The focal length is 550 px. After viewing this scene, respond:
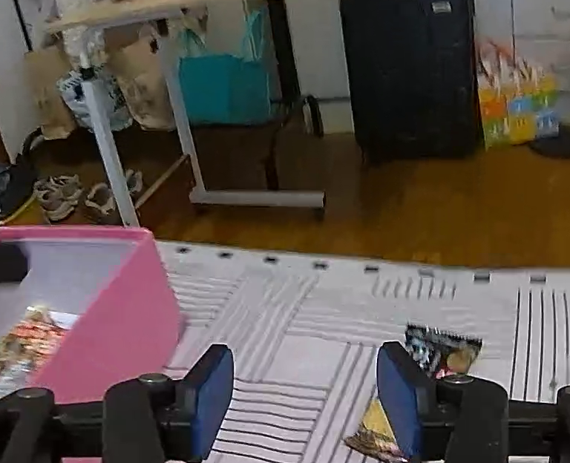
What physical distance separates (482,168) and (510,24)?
47.5cm

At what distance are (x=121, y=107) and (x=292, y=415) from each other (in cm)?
156.8

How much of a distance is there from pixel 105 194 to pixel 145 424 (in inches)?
66.08

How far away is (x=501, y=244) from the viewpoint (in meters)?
1.25

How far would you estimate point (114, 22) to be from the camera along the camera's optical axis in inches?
37.67

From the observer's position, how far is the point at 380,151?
64.83 inches

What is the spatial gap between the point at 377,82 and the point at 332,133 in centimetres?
39.3

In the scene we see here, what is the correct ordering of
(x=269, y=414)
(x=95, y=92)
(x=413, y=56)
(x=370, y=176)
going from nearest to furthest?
(x=269, y=414) < (x=95, y=92) < (x=413, y=56) < (x=370, y=176)

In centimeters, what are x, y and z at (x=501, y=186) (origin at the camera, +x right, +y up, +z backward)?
(60.0, 12.6, -145.7)

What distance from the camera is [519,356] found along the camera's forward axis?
0.41 metres

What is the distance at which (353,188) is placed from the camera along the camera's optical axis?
1.56 meters

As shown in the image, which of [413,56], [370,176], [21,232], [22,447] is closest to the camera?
[22,447]

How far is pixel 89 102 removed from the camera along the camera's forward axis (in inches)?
42.40

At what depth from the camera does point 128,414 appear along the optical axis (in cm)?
8.6

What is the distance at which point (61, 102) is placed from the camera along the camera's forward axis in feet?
5.86

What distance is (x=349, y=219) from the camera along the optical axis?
1.44 m

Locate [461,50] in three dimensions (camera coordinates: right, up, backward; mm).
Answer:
(479, 496, -1409)

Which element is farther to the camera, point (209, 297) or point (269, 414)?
point (209, 297)

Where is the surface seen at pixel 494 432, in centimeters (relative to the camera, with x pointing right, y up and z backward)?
(3.2, -3.1, -7.7)

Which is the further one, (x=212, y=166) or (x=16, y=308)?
(x=212, y=166)

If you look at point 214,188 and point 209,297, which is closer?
point 209,297

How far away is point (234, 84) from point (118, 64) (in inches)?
15.59

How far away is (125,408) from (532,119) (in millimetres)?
1739
